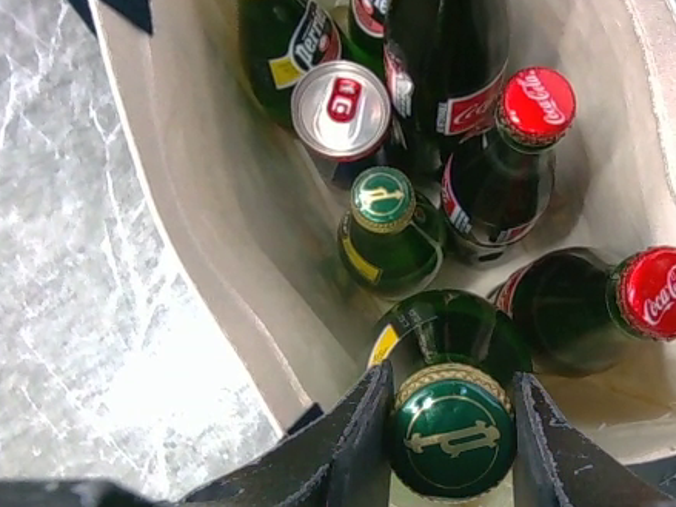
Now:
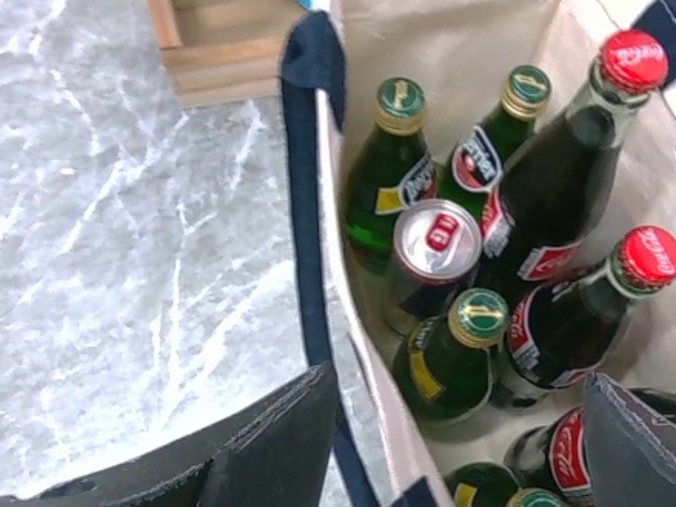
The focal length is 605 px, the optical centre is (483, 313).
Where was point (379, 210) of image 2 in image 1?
[279, 84]
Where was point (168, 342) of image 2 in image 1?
[124, 261]
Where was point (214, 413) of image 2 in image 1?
[188, 321]
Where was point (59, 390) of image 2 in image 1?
[36, 327]
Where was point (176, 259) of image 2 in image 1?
[106, 173]
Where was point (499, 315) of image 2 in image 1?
[400, 194]
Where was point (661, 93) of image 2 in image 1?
out of view
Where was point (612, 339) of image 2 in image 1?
[537, 194]
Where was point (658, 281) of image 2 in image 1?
[547, 134]
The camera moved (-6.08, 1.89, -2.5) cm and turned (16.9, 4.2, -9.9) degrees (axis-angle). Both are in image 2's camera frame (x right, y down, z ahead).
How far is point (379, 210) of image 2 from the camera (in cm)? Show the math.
In image 1: (279, 84)
Lens distortion: small
Without the rotation = (279, 84) rotated by (-16.9, -4.2, 9.9) degrees = (271, 235)
Shift in x = 271 - 379 = -108 px
Pixels from centre = 271 - 483 = -212 px
Depth = (focal length * move right - pixels from centre * move ahead) / shift = (605 * (-6.08) - (-212) * (-2.5)) / (-108) = (-3678.4 - 530) / (-108) = -4208.4 / (-108) = 39.0 cm
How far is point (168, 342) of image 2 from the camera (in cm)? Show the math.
In image 1: (124, 261)
Lens distortion: small
Without the rotation = (124, 261) rotated by (-16.9, -4.2, 9.9) degrees = (59, 373)
Shift in x = 59 - 168 = -109 px
Pixels from centre = 59 - 483 = -424 px
Depth = (focal length * move right - pixels from centre * move ahead) / shift = (605 * (-6.08) - (-424) * (-2.5)) / (-109) = (-3678.4 - 1060) / (-109) = -4738.4 / (-109) = 43.5 cm
